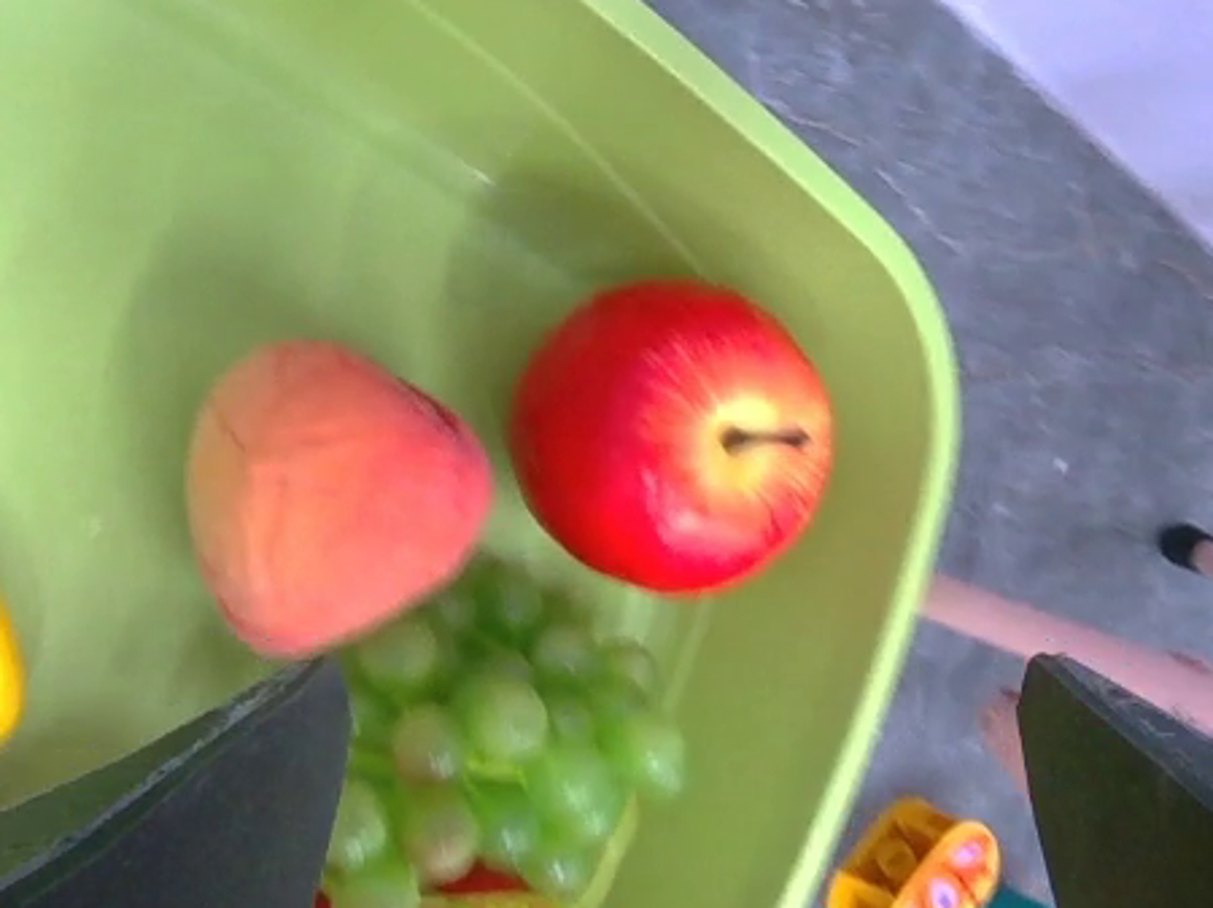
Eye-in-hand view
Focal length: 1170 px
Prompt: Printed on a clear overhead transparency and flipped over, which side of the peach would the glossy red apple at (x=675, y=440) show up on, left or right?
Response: left

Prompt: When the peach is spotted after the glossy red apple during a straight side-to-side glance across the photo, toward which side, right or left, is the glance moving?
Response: left

